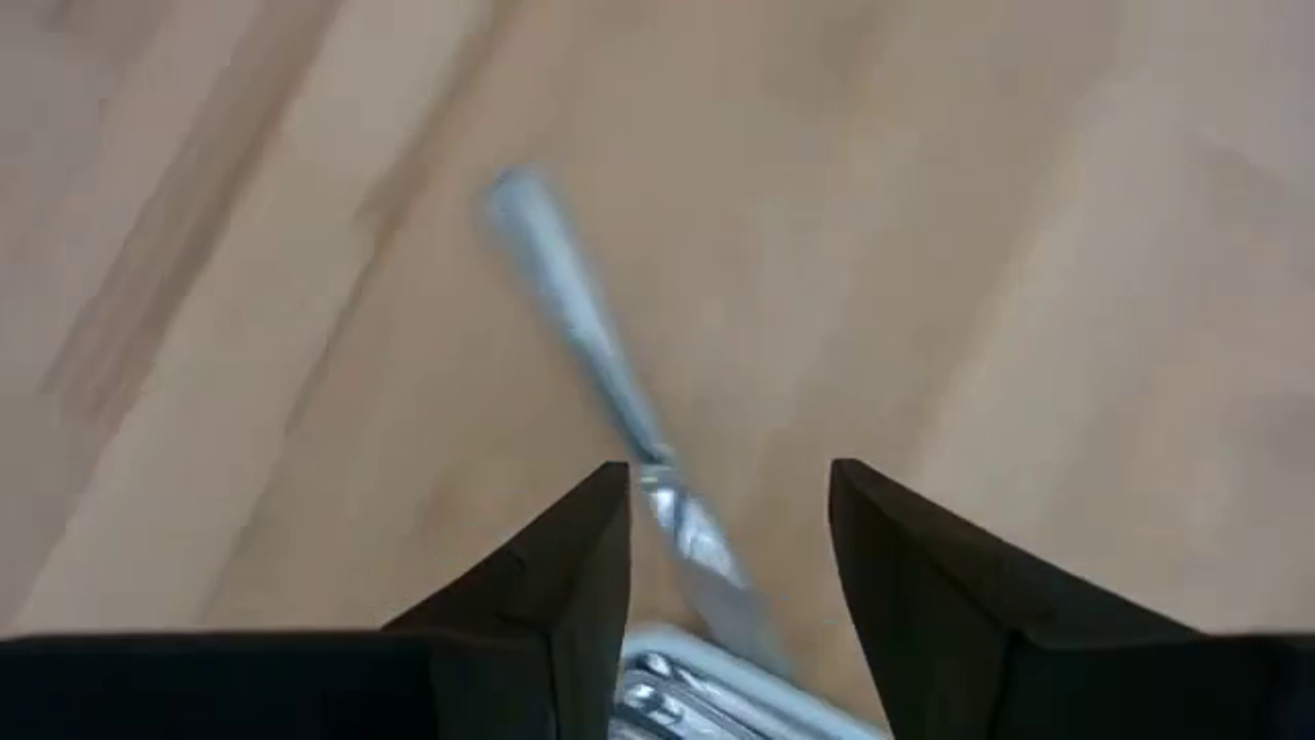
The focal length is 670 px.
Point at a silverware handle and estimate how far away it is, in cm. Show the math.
Pixel: (527, 216)
Endpoints: (502, 176), (670, 456)
Size in pixels = sqrt((670 - 502)^2 + (456 - 176)^2) = 327 px
Actual size: about 10.7 cm
Depth = focal length * actual size / size in pixels = 670 * 10.7 / 327 = 21.9 cm
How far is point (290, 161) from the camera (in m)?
0.21
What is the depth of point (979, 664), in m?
0.06
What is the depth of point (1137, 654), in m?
0.05
